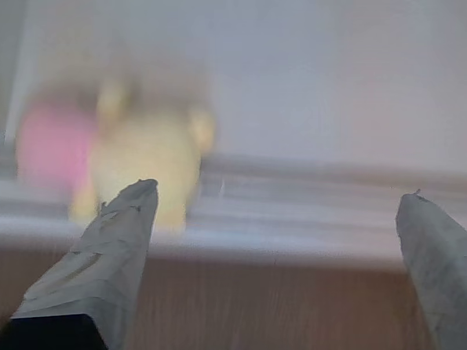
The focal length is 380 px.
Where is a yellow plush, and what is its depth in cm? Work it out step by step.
Pixel: (155, 138)
Edges: (91, 151), (198, 179)
Size in the image = √((198 - 91)² + (179 - 151)²) = 111 px
Actual size ≈ 10.5 cm
Distance = focal length · actual size / size in the image = 380 · 10.5 / 111 = 35.9 cm
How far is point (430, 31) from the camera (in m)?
0.494
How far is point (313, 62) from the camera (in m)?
0.470
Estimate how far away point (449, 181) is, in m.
0.468
